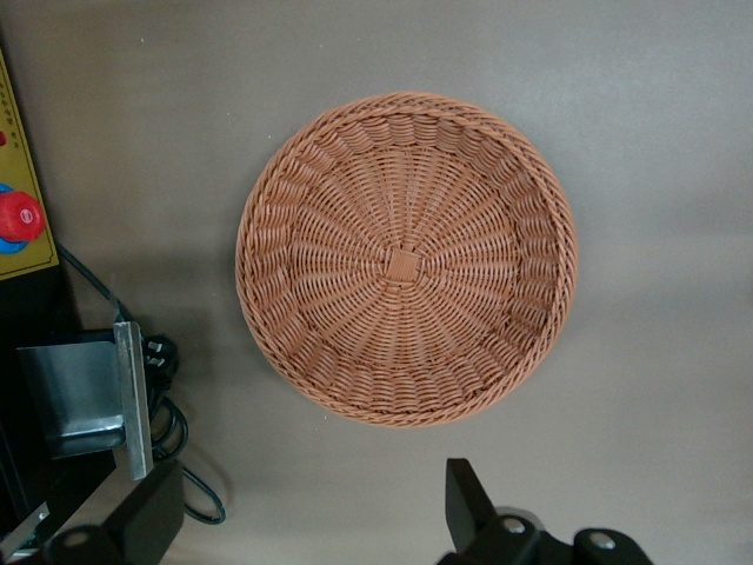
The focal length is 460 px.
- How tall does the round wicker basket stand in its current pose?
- 2.4 inches
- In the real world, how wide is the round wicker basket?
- 11.3 inches
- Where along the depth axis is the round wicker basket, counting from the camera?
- 16.9 inches
